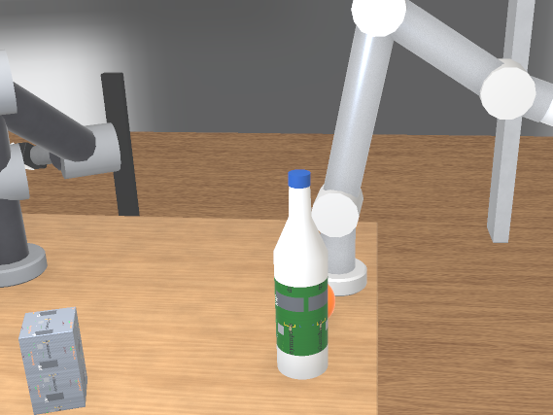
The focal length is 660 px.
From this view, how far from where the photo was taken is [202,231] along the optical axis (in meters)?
1.481

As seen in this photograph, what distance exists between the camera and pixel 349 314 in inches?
44.17

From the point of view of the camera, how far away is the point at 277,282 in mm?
920

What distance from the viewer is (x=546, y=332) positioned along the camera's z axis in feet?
8.259

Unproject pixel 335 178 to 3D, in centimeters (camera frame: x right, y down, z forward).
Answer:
(10.1, -4.9, 112.6)

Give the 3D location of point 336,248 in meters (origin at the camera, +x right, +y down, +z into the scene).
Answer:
(0.107, 0.072, 1.169)

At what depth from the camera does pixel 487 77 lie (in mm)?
1025

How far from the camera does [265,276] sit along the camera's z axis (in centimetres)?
126.6

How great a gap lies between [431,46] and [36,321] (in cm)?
70.0

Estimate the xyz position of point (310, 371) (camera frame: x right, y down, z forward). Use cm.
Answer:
(4.9, 23.7, 95.0)

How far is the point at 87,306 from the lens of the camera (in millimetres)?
1178

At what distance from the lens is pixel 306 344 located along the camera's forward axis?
933 millimetres

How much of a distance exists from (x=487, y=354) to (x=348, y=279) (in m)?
1.446

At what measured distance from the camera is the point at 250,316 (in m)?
1.127

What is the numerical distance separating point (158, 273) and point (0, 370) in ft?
1.189
